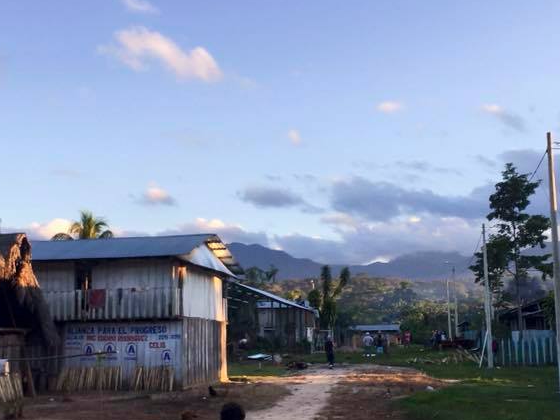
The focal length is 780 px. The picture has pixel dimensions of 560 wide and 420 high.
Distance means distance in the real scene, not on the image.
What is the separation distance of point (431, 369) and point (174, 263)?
16.1 metres

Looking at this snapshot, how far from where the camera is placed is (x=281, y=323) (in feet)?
216

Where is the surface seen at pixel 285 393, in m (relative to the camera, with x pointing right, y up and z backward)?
(0.18, -5.98, -25.29)

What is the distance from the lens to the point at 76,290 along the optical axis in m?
28.2

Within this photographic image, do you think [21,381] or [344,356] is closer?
[21,381]

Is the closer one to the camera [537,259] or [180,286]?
[180,286]

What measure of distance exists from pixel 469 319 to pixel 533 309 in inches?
1063

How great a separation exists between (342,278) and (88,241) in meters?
36.8

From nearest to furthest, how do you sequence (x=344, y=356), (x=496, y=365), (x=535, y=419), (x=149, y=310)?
1. (x=535, y=419)
2. (x=149, y=310)
3. (x=496, y=365)
4. (x=344, y=356)

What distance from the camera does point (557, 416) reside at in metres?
16.8

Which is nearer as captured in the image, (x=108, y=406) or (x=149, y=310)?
(x=108, y=406)

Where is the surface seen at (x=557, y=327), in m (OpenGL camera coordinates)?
(6.09, -2.59, -17.45)

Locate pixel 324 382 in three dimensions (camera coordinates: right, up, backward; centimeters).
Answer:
(171, -668, -3014)

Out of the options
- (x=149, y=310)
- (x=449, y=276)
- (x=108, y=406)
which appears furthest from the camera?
(x=449, y=276)

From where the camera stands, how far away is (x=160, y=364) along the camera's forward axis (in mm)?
27628

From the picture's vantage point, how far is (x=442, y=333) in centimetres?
6604

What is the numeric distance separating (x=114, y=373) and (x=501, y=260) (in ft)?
90.0

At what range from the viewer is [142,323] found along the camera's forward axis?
27902 mm

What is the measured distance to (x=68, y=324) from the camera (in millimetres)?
28331

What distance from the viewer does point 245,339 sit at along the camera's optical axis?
194 ft

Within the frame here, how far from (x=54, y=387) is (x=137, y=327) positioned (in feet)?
11.7

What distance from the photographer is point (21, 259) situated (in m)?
24.0

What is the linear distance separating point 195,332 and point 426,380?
9.19 meters
